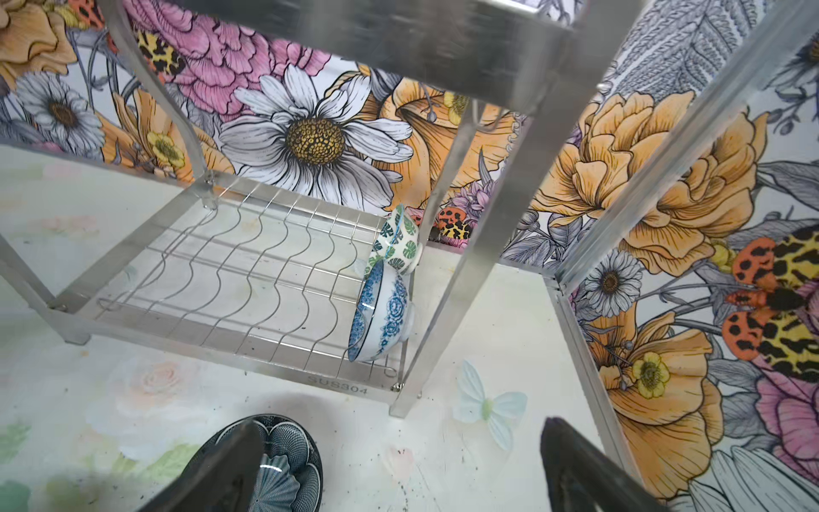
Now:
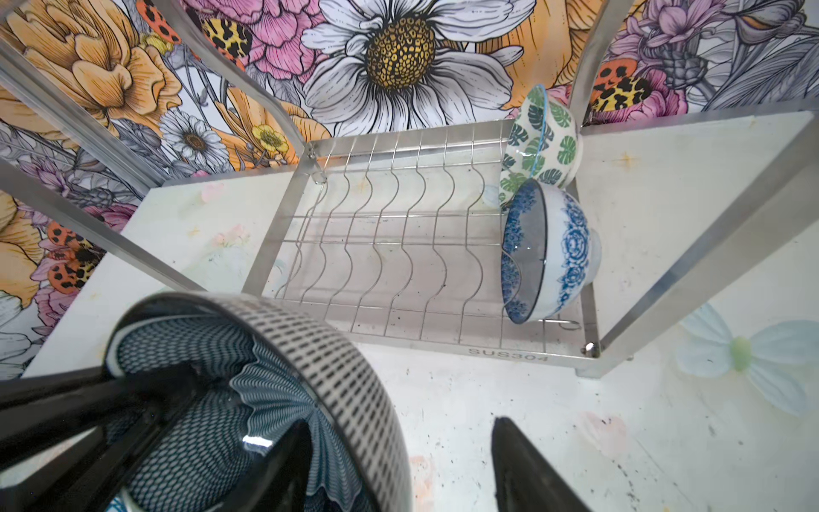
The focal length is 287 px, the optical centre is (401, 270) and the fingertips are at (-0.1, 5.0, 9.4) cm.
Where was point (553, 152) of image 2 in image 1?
[401, 248]
